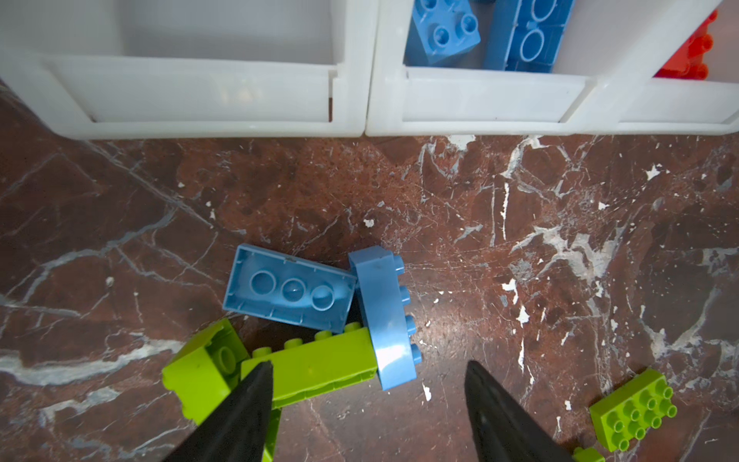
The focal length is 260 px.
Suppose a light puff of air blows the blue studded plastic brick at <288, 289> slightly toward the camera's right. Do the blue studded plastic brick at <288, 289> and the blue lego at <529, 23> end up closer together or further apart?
Closer together.
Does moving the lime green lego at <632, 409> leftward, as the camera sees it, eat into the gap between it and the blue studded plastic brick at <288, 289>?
Yes.
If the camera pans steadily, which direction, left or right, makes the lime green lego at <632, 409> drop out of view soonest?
Left.
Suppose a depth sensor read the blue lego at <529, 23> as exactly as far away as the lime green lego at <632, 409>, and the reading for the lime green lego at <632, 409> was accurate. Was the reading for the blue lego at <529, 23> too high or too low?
Too high.
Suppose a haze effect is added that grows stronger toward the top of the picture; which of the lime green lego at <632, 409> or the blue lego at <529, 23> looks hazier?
The blue lego.
